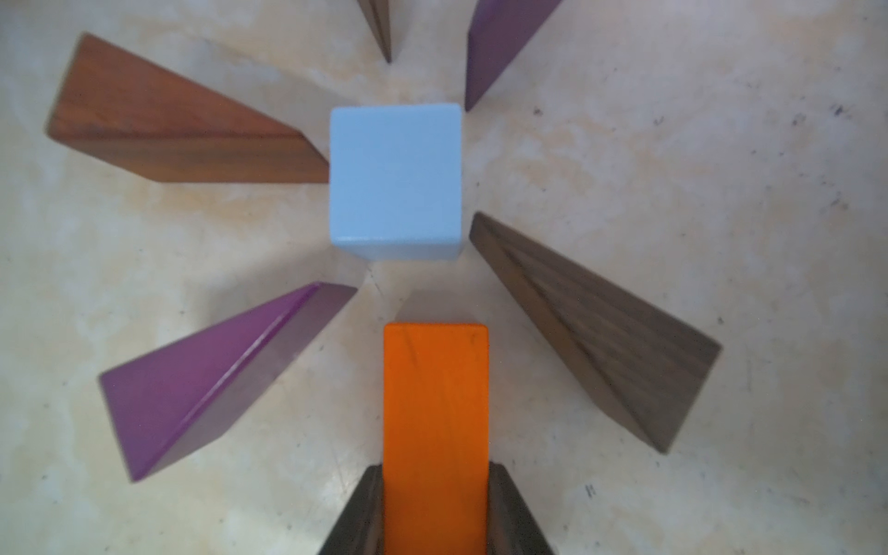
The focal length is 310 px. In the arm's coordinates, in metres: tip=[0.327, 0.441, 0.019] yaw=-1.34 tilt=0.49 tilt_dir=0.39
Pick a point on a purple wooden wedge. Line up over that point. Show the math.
Purple wooden wedge: pixel (177, 396)
Going straight down, the gripper lands at: (440, 472)
Offset right in the image ≈ -0.060 m
Offset up in the image ≈ 0.026 m
Image right, in the arm's axes = (cos(yaw), sin(yaw)) = (cos(-1.34), sin(-1.34)) = (0.229, -0.973)
Image up, in the arm's axes = (-sin(yaw), cos(yaw)) = (0.973, 0.229)
Move = offset right · image right + offset up · image up = -0.060 · (0.229, -0.973) + 0.026 · (0.973, 0.229) = (0.012, 0.064) m
Target = tip + move = (0.327, 0.441) + (0.012, 0.064) = (0.339, 0.505) m
Distance to move = √(0.012² + 0.064²) = 0.065 m
Lined up to begin with (within 0.02 m)? 0.065 ≥ 0.02, so no
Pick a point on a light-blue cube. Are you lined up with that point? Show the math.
Light-blue cube: pixel (396, 147)
Going straight down, the gripper lands at: (440, 472)
Offset right in the image ≈ -0.010 m
Offset up in the image ≈ 0.081 m
Image right, in the arm's axes = (cos(yaw), sin(yaw)) = (cos(-1.34), sin(-1.34)) = (0.229, -0.973)
Image up, in the arm's axes = (-sin(yaw), cos(yaw)) = (0.973, 0.229)
Move = offset right · image right + offset up · image up = -0.010 · (0.229, -0.973) + 0.081 · (0.973, 0.229) = (0.077, 0.028) m
Target = tip + move = (0.327, 0.441) + (0.077, 0.028) = (0.404, 0.469) m
Distance to move = √(0.077² + 0.028²) = 0.082 m
Lined up (within 0.02 m)? 0.082 ≥ 0.02, so no
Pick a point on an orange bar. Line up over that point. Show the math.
Orange bar: pixel (436, 355)
Going straight down, the gripper lands at: (440, 472)
Offset right in the image ≈ 0.000 m
Offset up in the image ≈ 0.035 m
Image right, in the arm's axes = (cos(yaw), sin(yaw)) = (cos(-1.34), sin(-1.34)) = (0.229, -0.973)
Image up, in the arm's axes = (-sin(yaw), cos(yaw)) = (0.973, 0.229)
Move = offset right · image right + offset up · image up = 0.000 · (0.229, -0.973) + 0.035 · (0.973, 0.229) = (0.034, 0.008) m
Target = tip + move = (0.327, 0.441) + (0.034, 0.008) = (0.361, 0.449) m
Distance to move = √(0.034² + 0.008²) = 0.035 m
Lined up to begin with (within 0.02 m)? 0.035 ≥ 0.02, so no
